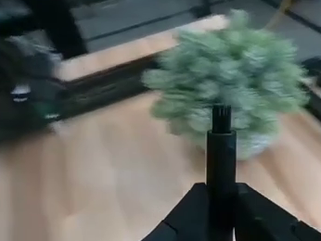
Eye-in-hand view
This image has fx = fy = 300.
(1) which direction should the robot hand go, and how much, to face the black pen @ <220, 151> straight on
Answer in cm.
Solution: 0.2 centimeters left, then 1.8 centimeters up
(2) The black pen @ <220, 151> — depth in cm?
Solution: 9.9 centimeters
